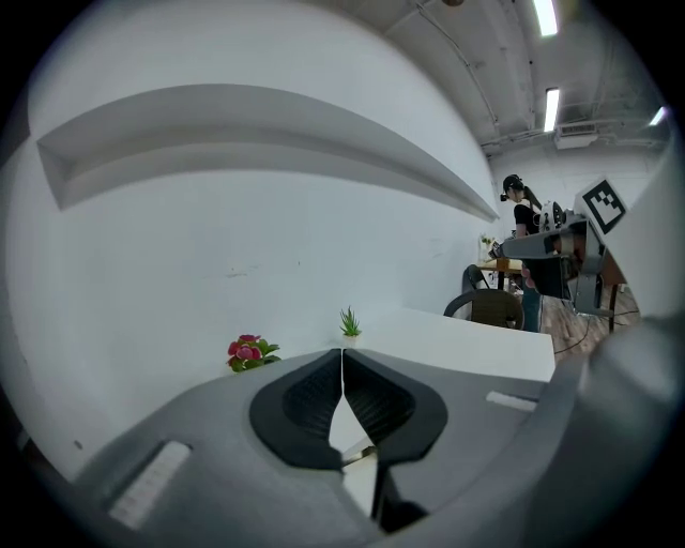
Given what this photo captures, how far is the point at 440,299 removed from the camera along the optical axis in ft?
3.356

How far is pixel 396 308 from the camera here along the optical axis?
735 millimetres

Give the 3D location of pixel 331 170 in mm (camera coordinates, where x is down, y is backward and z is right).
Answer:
(-357, -520, -39)

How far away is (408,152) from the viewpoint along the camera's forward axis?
613 mm

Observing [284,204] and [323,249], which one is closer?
[284,204]

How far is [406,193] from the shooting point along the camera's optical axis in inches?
30.14

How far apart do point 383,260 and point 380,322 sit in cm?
25.9

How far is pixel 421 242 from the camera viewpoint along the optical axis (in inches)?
33.22

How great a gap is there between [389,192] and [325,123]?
40.3cm

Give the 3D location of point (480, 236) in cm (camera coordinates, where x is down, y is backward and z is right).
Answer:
(-47.3, -176.5, 185.5)

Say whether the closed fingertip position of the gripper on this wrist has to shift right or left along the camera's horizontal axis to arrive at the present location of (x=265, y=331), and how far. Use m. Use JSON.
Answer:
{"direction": "left", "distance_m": 0.226}

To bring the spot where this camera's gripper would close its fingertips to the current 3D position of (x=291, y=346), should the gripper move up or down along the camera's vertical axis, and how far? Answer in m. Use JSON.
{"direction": "down", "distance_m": 0.181}

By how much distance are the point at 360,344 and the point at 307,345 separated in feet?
0.561

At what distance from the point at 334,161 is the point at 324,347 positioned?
0.660 metres

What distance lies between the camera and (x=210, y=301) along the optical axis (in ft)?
1.117

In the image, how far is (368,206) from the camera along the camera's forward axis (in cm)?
62.0

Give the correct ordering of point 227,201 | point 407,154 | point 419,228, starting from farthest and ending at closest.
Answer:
1. point 419,228
2. point 407,154
3. point 227,201

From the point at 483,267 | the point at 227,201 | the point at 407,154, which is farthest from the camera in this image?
the point at 483,267

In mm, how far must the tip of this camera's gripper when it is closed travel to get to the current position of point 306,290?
397

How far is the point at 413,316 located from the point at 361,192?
21.73 inches

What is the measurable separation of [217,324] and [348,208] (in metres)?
0.552

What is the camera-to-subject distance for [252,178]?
0.382 metres

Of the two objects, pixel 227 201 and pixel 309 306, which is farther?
pixel 309 306

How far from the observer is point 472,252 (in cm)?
150.8

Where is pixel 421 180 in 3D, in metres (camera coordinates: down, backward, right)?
(-0.558, -0.859, 0.484)

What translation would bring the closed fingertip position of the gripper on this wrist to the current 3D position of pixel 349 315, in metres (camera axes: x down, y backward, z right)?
(0.085, -0.385, 0.015)

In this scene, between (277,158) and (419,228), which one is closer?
(277,158)
